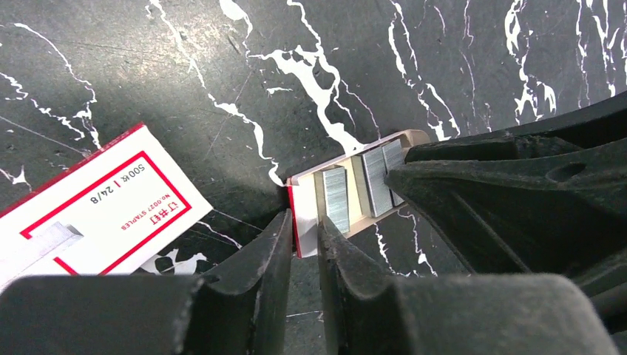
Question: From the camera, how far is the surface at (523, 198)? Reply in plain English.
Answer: Roughly 10.8 centimeters.

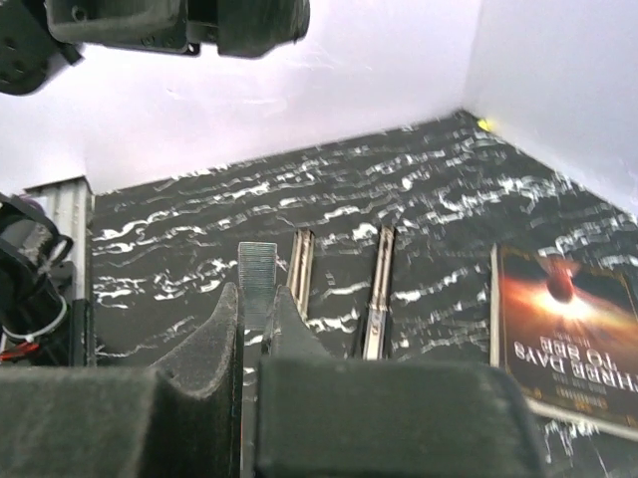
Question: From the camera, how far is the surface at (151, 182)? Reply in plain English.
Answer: Roughly 69.4 centimeters.

